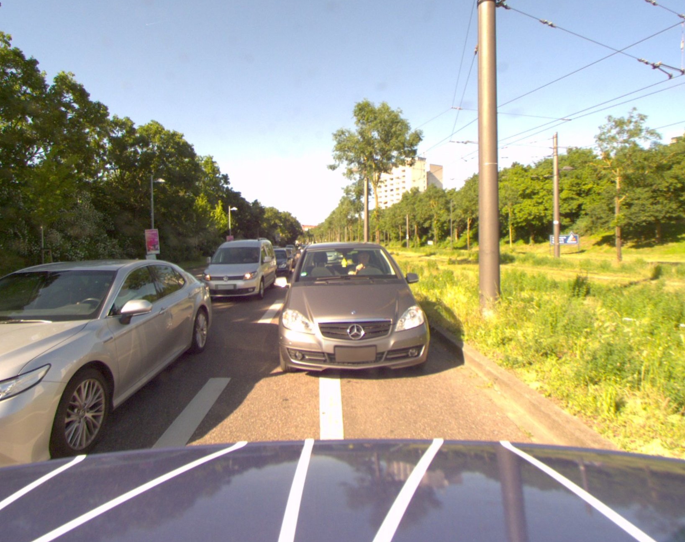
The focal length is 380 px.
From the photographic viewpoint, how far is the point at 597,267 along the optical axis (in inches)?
709

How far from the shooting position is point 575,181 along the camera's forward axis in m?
48.5

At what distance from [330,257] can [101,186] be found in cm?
2822

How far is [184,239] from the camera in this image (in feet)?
132

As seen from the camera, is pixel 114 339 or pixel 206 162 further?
pixel 206 162

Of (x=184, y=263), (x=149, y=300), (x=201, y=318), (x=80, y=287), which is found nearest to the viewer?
(x=80, y=287)

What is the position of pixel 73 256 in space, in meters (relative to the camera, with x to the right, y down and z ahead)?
(-14.22, -0.75, 18.70)

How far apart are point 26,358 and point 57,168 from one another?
22.2 metres

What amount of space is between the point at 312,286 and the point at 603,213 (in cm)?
4075

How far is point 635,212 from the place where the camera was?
34.4 meters

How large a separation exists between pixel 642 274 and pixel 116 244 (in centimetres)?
2826

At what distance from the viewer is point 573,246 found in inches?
1774

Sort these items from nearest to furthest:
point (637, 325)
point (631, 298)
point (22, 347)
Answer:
point (22, 347)
point (637, 325)
point (631, 298)

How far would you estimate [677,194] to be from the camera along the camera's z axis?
113 feet

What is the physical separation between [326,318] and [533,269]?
733 inches

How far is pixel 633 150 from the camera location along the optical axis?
1872cm

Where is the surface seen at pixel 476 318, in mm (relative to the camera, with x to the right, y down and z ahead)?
(2159, 774, 6582)

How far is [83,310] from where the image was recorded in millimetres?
4411

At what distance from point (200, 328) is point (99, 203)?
25679 mm

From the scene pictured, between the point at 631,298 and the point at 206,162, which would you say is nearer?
the point at 631,298

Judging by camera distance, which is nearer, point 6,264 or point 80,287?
point 80,287

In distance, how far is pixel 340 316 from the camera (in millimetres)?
4322

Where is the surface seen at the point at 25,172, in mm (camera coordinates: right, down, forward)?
(-16789, -5171, 18326)
